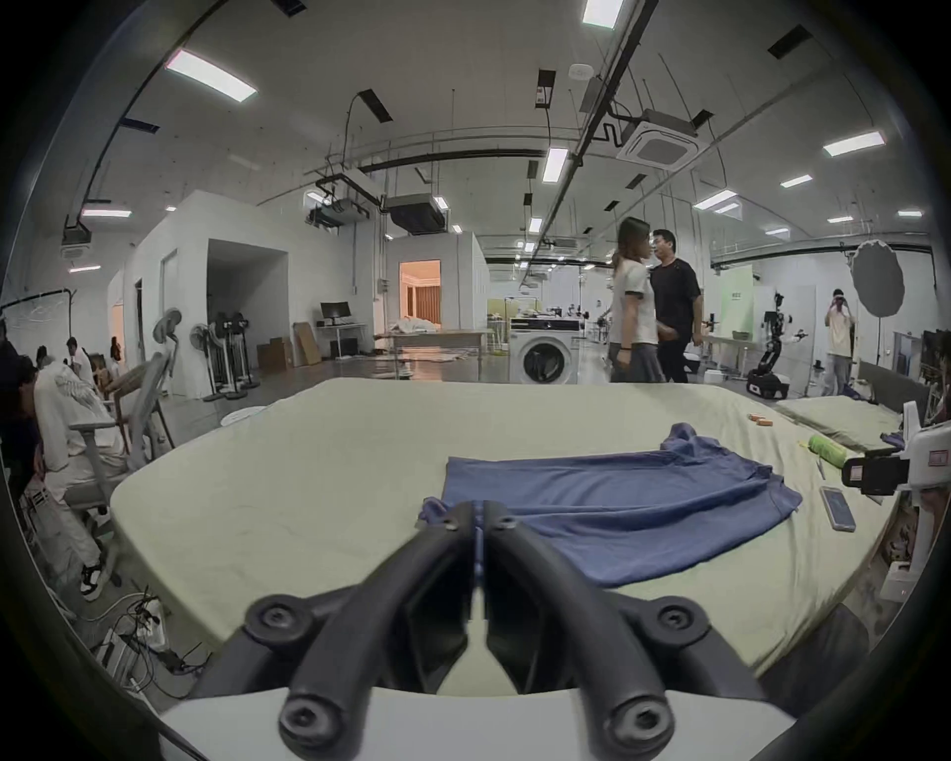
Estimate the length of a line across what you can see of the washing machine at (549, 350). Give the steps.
Actual size ~ 59.9 cm
Endpoints: (509, 350), (579, 351)
Apparent size = sqrt((579 - 509)**2 + (351 - 350)**2) = 70 px
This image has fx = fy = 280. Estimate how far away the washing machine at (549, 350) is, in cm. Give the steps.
Depth = focal length * actual size / apparent size = 280 * 59.9 / 70 = 239.6 cm
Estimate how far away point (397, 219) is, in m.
5.668
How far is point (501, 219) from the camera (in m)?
8.589
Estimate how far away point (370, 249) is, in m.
6.243
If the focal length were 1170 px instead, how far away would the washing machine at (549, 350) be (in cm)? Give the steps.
Depth = focal length * actual size / apparent size = 1170 * 59.9 / 70 = 1001.2 cm
